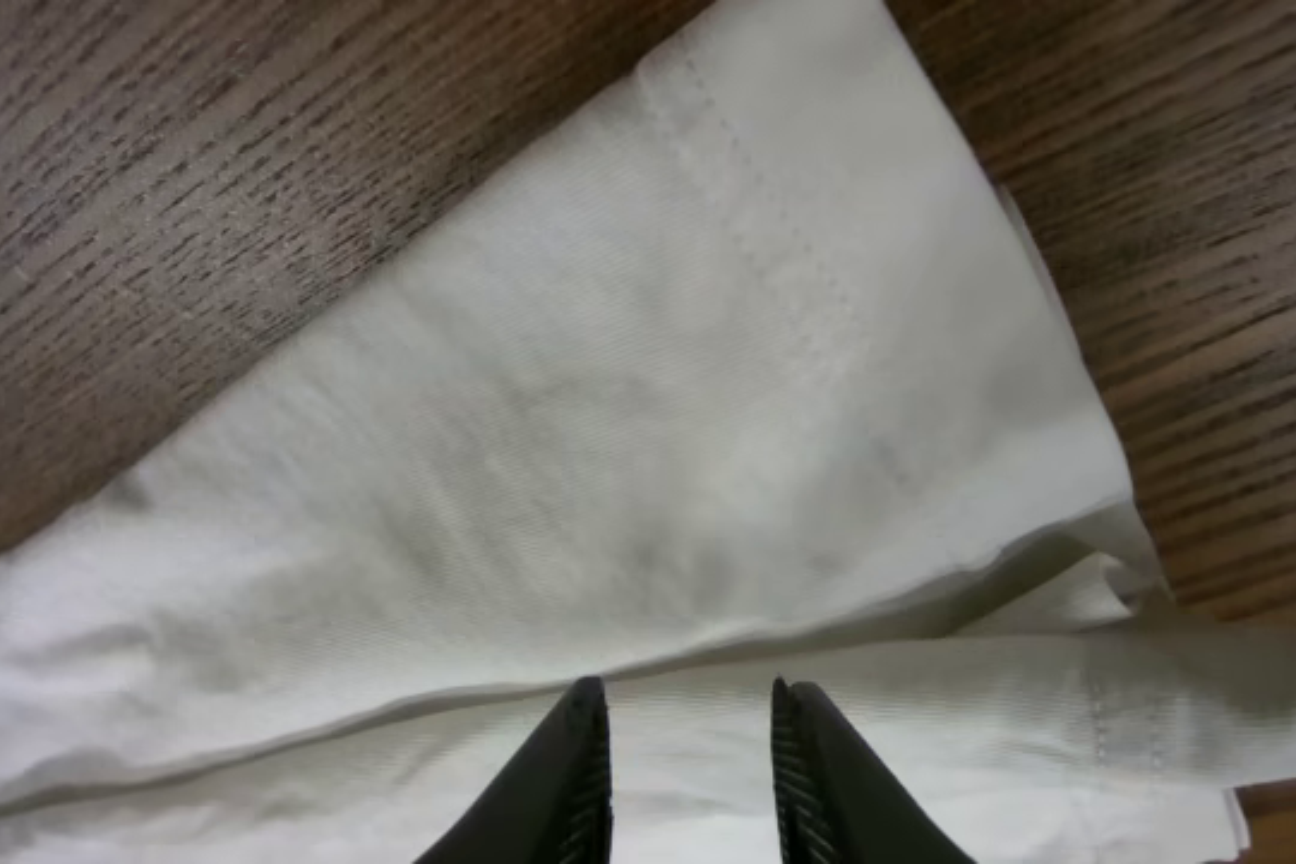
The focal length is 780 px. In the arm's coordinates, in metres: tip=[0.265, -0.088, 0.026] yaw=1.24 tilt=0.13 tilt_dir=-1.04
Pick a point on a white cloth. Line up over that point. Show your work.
White cloth: at (692, 409)
Spot straight below the gripper: (726, 545)
Error right in the picture ≈ -0.006 m
Error up in the picture ≈ 0.023 m
Picture right, in the arm's axes = (cos(yaw), sin(yaw)) = (cos(1.24), sin(1.24)) = (0.325, 0.946)
Picture up, in the arm's axes = (-sin(yaw), cos(yaw)) = (-0.946, 0.325)
Move = error right × picture right + error up × picture up = -0.006 × (0.325, 0.946) + 0.023 × (-0.946, 0.325) = (-0.024, 0.002) m
Goal = tip + move = (0.265, -0.088) + (-0.024, 0.002) = (0.241, -0.086) m
Length of the move = √((-0.024)² + 0.002²) = 0.024 m
Lined up already (within 0.02 m)? 0.024 ≥ 0.02, so no
